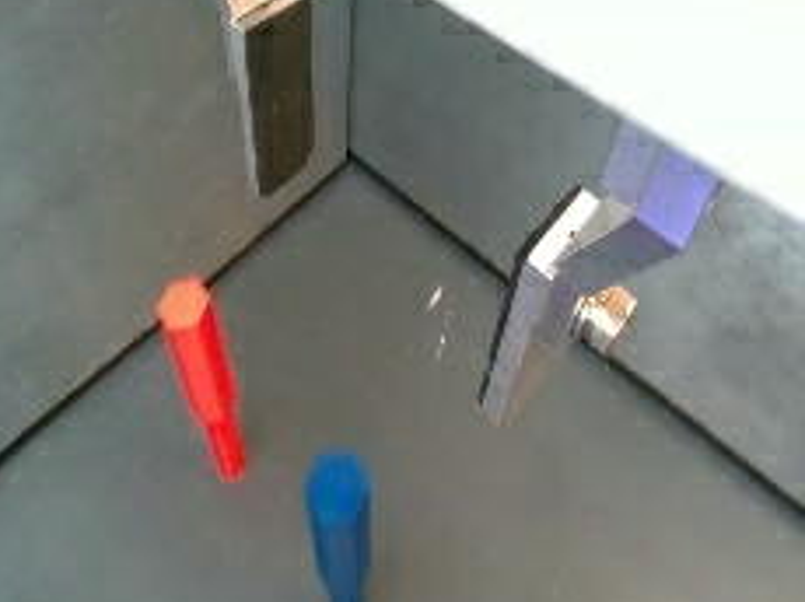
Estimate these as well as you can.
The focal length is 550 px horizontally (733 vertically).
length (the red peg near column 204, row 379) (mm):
103
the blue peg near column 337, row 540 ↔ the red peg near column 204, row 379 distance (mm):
93
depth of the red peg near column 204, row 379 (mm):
250
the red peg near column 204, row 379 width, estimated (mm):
22
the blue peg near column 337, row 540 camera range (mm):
195
